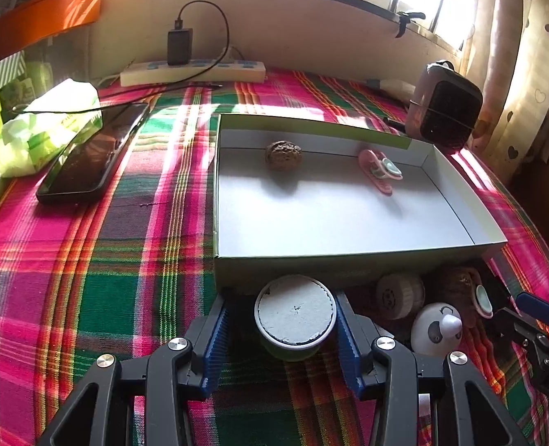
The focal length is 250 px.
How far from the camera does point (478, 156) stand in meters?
0.410

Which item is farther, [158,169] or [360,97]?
[360,97]

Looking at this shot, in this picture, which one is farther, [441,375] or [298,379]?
[298,379]

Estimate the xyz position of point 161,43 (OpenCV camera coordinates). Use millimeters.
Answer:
(-234, -371, 385)

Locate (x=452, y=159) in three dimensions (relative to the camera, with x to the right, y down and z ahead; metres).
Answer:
(0.293, -0.107, 0.334)

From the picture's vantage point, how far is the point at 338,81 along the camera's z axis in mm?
497

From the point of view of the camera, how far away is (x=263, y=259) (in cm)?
10.7

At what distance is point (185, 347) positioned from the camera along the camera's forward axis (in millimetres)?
75

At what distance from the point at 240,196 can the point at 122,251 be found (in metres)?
0.091

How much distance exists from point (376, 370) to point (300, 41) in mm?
582

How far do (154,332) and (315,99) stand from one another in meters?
0.386

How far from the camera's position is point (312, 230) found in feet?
0.557

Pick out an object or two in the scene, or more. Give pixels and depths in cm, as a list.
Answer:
- pink clip (379, 168): 21.8 cm
- big flat box (338, 264): 11.7 cm
- brown walnut (283, 154): 19.7 cm
- grey lid (294, 317): 9.8 cm
- bright checked cloth (76, 280): 11.6 cm
- white panda toy (437, 331): 10.9 cm

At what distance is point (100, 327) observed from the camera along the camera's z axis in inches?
4.05

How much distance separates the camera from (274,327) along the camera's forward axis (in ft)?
0.312

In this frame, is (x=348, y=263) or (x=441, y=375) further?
(x=348, y=263)

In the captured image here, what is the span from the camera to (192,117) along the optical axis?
0.856 feet

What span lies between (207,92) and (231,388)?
0.359m
